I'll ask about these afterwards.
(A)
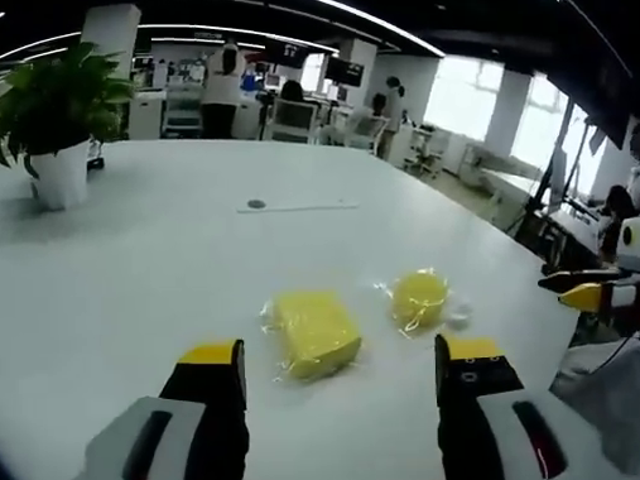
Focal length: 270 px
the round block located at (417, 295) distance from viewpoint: 0.34 metres
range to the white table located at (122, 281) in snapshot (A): 0.29 metres
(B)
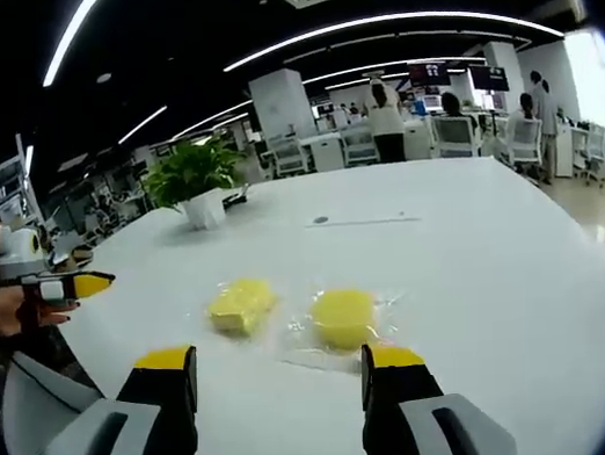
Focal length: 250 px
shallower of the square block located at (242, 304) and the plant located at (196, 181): The square block
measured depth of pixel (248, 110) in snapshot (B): 5.57 metres
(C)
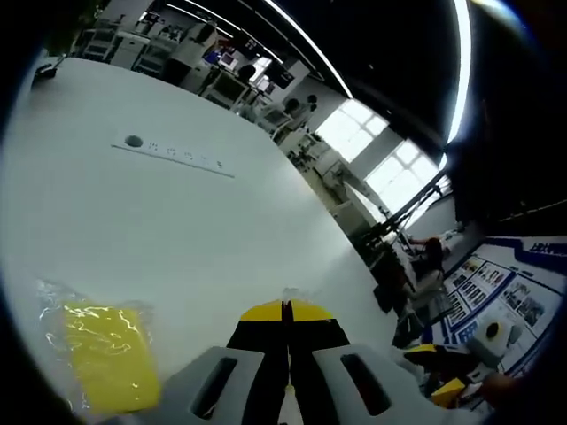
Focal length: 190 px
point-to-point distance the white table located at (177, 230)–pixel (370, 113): 5.85 metres
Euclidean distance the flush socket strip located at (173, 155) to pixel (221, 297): 0.29 metres
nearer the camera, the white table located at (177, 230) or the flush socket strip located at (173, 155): The white table
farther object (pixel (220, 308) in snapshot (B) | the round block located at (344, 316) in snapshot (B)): Pixel (220, 308) in snapshot (B)
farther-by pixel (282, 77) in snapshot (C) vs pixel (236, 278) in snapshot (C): 2.64 metres
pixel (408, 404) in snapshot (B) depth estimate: 0.05 metres
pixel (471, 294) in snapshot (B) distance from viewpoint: 0.28 metres
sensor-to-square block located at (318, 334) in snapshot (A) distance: 0.26 metres
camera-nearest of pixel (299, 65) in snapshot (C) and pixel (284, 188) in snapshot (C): Pixel (284, 188) in snapshot (C)
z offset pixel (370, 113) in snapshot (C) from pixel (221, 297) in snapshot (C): 4.35 metres
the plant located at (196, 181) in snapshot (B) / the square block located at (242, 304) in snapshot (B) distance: 0.58 metres
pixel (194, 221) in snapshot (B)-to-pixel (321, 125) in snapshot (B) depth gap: 4.76 metres
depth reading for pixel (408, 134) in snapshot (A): 4.06 metres
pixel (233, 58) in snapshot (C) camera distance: 2.28 metres
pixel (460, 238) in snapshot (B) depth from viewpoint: 0.41 metres
